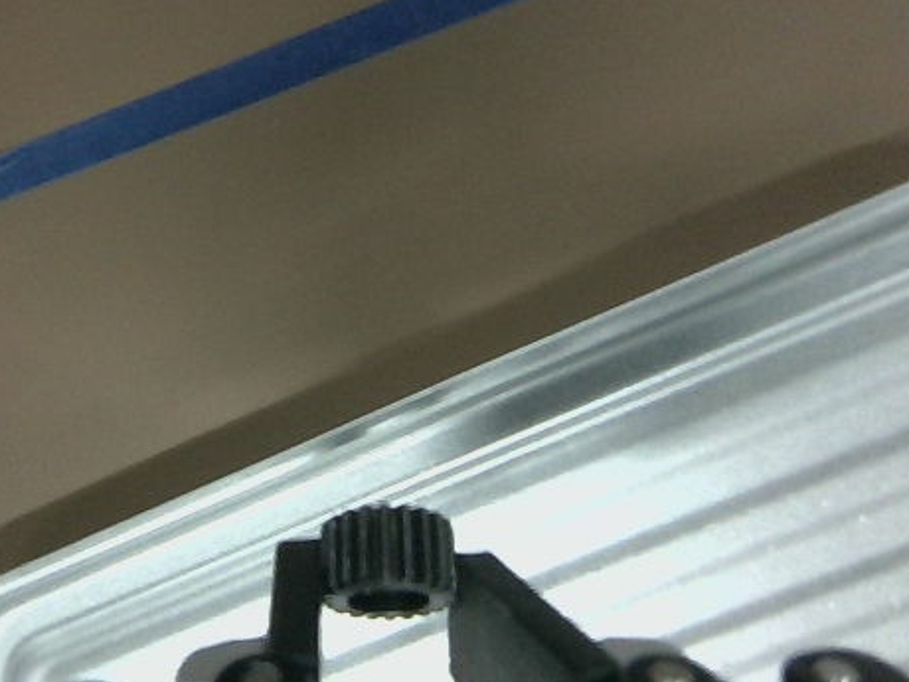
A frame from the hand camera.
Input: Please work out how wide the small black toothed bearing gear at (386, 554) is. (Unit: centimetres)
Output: 2.1 centimetres
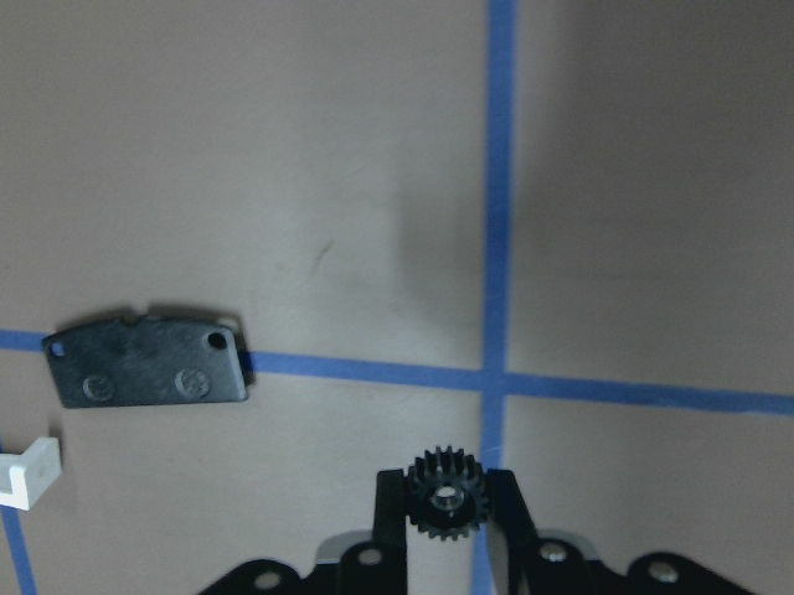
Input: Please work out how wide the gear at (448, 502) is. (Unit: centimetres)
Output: 1.9 centimetres
